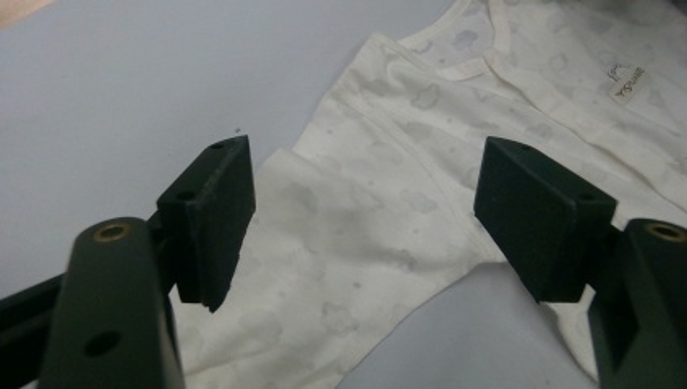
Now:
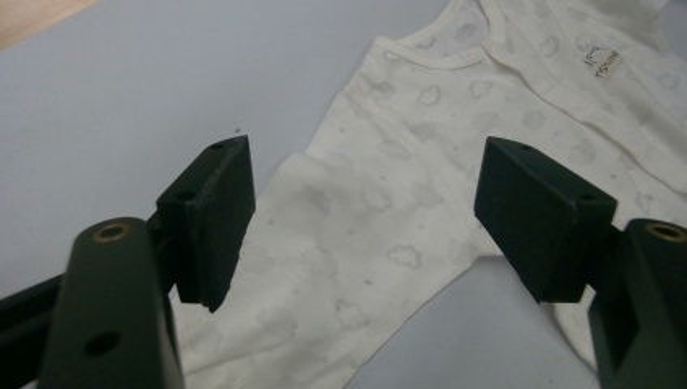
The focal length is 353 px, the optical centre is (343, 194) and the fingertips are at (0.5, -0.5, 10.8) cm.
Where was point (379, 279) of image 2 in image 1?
[369, 282]
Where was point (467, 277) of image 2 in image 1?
[464, 284]
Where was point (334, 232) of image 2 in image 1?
[322, 232]
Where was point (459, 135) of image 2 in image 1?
[455, 142]
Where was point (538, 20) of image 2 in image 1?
[548, 34]
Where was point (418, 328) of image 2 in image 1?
[410, 333]
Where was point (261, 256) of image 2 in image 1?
[246, 257]
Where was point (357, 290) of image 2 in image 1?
[345, 294]
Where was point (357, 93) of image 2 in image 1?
[346, 92]
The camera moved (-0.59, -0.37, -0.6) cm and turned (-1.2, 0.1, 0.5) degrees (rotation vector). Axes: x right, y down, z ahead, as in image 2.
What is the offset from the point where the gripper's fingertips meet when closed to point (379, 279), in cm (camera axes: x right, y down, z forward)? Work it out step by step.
In image 1: (369, 282)
Lens distortion: small
Without the rotation = (369, 282) rotated by (1.2, -0.1, -0.5) degrees = (369, 274)
Parallax in x = 369 - 379 = -10 px
Pixels from centre = 369 - 343 = 26 px
Depth = (focal length * move right - pixels from centre * move ahead) / parallax = (353 * (-0.59) - 26 * (-0.6)) / (-10) = (-208.27 - (-15.6)) / (-10) = -192.67 / (-10) = 19.3 cm
Right of the camera = (x - centre x) * depth / focal length = (379 - 343) * 19.3 / 353 = 2.0 cm
Down from the camera = (y - centre y) * depth / focal length = (279 - 194) * 19.3 / 353 = 4.6 cm
From the fingertips = (right, down, depth) - fingertips = (2.0, 4.6, 19.3) - (0.5, -0.5, 10.8) = (1.5, 5.1, 8.5) cm
Is that point where the fingertips would close? no
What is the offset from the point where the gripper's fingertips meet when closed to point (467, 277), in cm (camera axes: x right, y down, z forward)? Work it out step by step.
In image 1: (464, 284)
Lens distortion: small
Without the rotation = (464, 284) rotated by (1.2, -0.1, -0.5) degrees = (463, 275)
Parallax in x = 463 - 467 = -4 px, too small to triangulate
Estimated depth ≈ 19.0 cm
Right of the camera = (x - centre x) * depth / focal length = (467 - 343) * 19.0 / 353 = 6.7 cm
Down from the camera = (y - centre y) * depth / focal length = (277 - 194) * 19.0 / 353 = 4.5 cm
From the fingertips = (right, down, depth) - fingertips = (6.7, 4.5, 19.0) - (0.5, -0.5, 10.8) = (6.2, 5.0, 8.2) cm
Is that point where the fingertips would close? no
